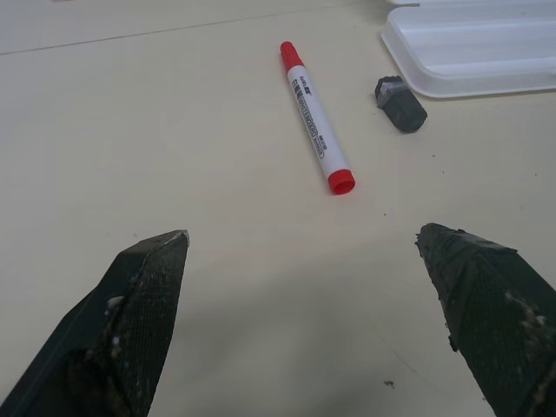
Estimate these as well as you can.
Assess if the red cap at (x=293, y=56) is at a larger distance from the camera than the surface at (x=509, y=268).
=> yes
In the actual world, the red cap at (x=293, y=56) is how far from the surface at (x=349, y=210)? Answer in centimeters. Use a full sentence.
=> Between the red cap at (x=293, y=56) and the surface at (x=349, y=210), the distance is 12.2 cm.
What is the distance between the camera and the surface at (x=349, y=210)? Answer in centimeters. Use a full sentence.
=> Seen from the camera, the surface at (x=349, y=210) lies at a depth of 18.2 cm.
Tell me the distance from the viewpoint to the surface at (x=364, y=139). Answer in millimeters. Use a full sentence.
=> From the lens, the surface at (x=364, y=139) is about 212 mm away.
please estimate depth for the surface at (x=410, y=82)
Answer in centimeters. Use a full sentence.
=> The surface at (x=410, y=82) is at a depth of 24.2 cm.
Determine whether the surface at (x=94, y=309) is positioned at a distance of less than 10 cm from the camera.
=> yes
